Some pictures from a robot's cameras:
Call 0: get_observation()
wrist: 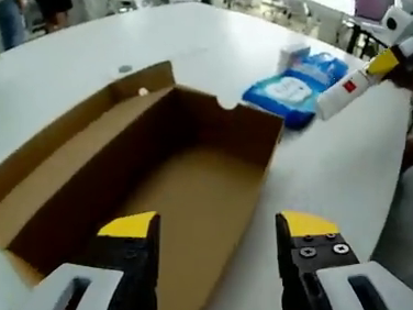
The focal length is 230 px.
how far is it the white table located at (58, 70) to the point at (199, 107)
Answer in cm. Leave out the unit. 46.1
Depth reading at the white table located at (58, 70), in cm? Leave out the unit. 50.2
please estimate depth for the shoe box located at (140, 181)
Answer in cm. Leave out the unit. 30.0
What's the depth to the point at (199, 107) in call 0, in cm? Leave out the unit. 30.5
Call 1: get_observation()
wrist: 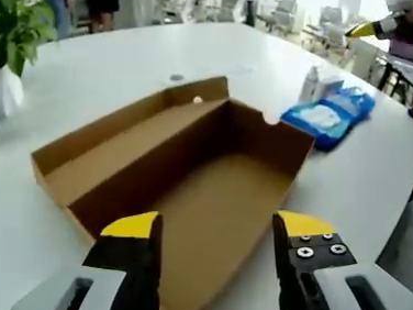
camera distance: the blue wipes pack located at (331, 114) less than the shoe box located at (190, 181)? no
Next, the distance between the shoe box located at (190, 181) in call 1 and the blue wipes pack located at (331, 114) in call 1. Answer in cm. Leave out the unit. 34.3
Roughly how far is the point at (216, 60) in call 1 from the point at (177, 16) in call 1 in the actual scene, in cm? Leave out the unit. 261.2
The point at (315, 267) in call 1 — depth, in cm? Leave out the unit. 6.6
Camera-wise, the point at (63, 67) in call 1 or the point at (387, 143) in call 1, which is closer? point at (387, 143) in call 1
